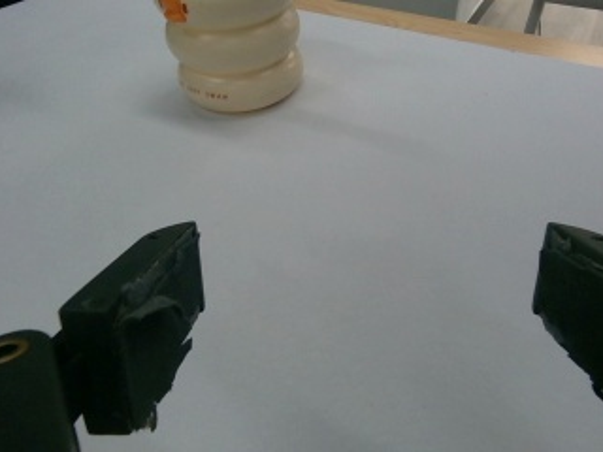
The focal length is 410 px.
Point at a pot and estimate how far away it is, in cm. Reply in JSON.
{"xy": [234, 59], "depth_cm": 28.4}
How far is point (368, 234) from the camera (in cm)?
23.6
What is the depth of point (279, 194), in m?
0.261
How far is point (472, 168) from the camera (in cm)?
26.9
